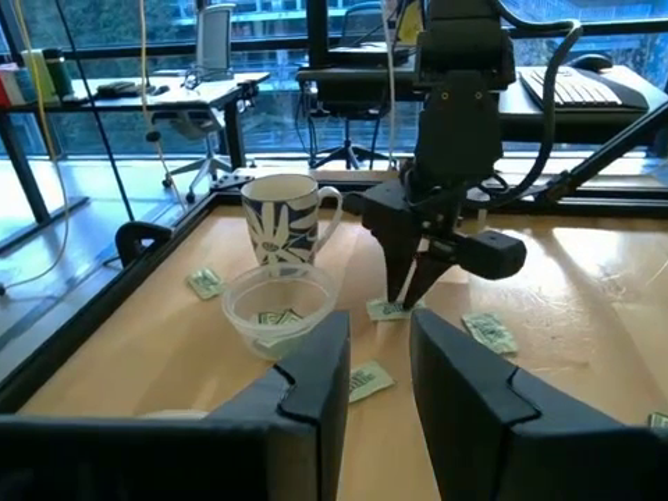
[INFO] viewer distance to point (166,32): 125 in.
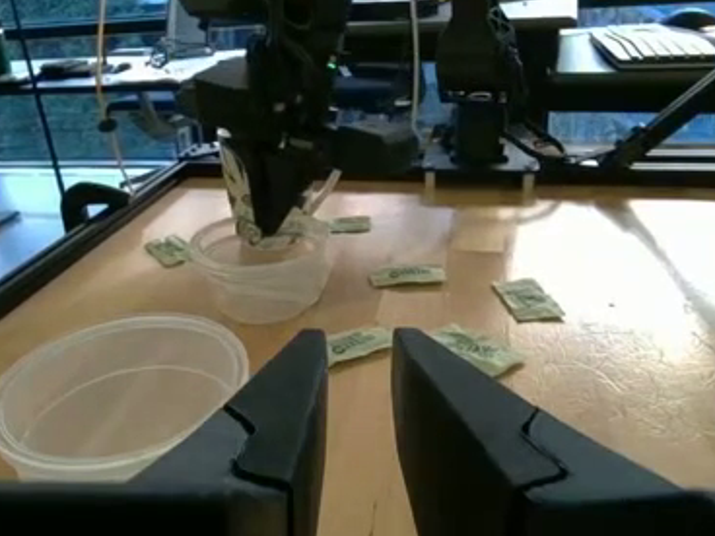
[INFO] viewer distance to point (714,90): 26 in.
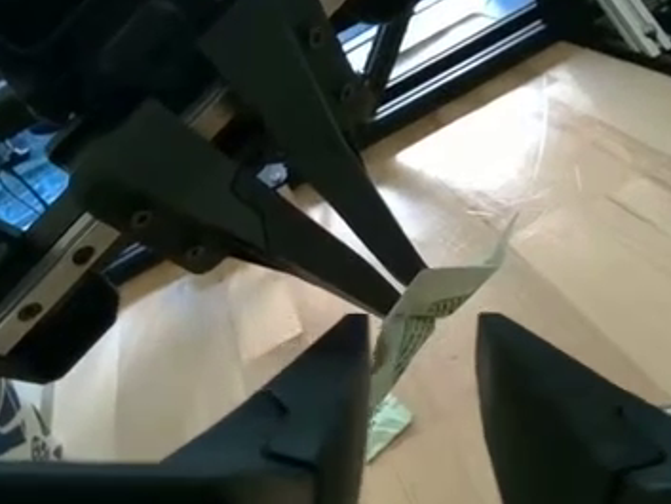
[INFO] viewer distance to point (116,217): 6 in.
